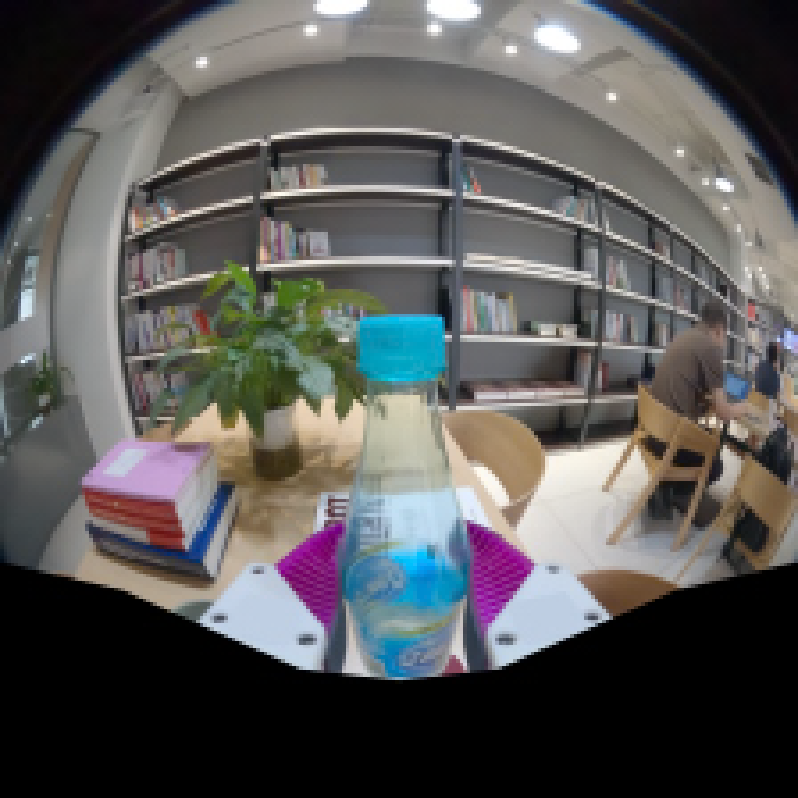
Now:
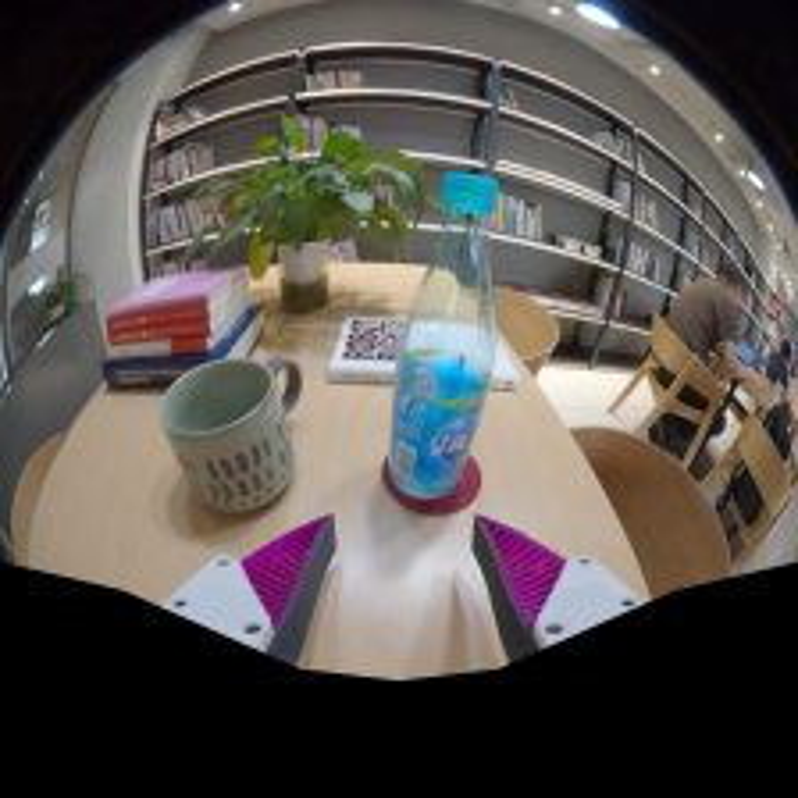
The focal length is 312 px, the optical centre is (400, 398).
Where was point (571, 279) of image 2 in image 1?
[550, 363]
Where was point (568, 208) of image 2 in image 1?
[539, 291]
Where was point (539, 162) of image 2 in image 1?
[506, 247]
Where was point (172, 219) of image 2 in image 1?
[150, 326]
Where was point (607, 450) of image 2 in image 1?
[600, 589]
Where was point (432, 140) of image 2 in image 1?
[399, 240]
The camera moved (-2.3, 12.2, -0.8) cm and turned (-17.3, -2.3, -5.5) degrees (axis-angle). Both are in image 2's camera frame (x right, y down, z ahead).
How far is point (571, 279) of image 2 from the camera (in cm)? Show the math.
Match in image 1: (550, 363)
Lens distortion: too large to triangulate
Depth by eye ≈ 197.3 cm
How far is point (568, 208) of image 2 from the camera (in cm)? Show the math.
Match in image 1: (539, 291)
Lens distortion: too large to triangulate
Depth by eye ≈ 161.2 cm
